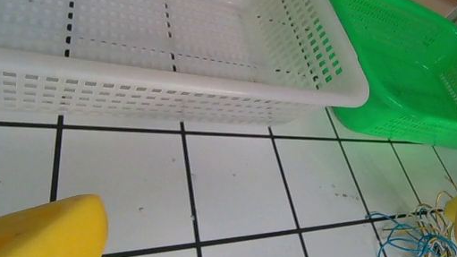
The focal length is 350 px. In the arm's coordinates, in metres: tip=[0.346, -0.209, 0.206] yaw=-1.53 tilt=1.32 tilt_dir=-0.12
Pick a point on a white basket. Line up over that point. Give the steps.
White basket: at (139, 2)
Where the gripper would land: below the image
Error right in the image ≈ -0.070 m
Error up in the image ≈ 0.307 m
Image right, in the arm's axes = (cos(yaw), sin(yaw)) = (cos(-1.53), sin(-1.53)) = (0.041, -0.999)
Image up, in the arm's axes = (-sin(yaw), cos(yaw)) = (0.999, 0.041)
Move = error right × image right + error up × image up = -0.070 × (0.041, -0.999) + 0.307 × (0.999, 0.041) = (0.304, 0.083) m
Target = tip + move = (0.346, -0.209) + (0.304, 0.083) = (0.650, -0.126) m
Distance to move = √(0.304² + 0.083²) = 0.315 m
Lined up to begin with (within 0.02 m)? 0.315 ≥ 0.02, so no
